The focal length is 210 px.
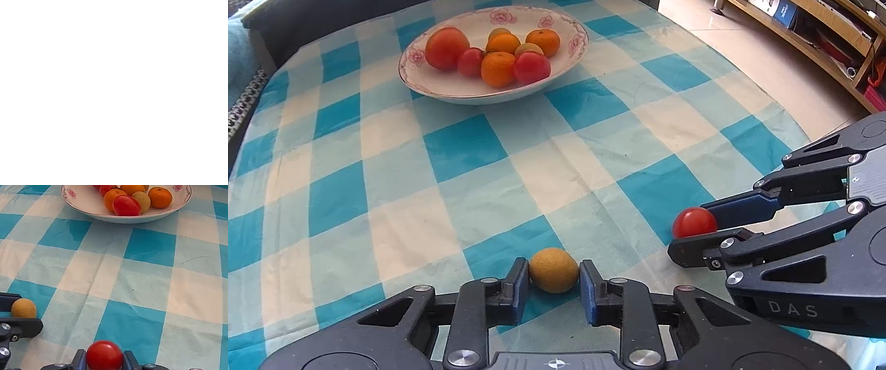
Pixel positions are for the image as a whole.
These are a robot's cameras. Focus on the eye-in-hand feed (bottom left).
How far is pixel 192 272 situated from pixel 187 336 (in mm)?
76

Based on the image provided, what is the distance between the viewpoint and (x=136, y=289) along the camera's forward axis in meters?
0.209

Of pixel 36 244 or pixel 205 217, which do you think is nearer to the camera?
pixel 36 244

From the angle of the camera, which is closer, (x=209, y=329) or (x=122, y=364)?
(x=122, y=364)

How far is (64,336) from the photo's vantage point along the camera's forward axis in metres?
0.179

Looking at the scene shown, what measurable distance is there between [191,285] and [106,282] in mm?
88

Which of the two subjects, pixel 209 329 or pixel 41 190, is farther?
pixel 41 190

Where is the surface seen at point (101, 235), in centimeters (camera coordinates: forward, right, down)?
(26.2, -1.5, -5.3)

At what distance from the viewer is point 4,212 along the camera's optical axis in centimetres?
30.5

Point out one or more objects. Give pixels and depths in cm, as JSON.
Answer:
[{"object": "red tomato", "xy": [104, 358], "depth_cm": 12.7}]

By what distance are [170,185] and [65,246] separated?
191mm

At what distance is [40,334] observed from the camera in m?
0.180

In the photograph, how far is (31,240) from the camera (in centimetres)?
26.2

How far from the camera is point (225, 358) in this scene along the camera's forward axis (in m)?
0.157

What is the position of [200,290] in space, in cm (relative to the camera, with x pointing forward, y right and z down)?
(20.3, 8.7, 1.2)

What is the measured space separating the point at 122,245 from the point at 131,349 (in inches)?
4.95

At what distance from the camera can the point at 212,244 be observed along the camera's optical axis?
0.800 feet

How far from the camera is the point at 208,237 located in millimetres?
253
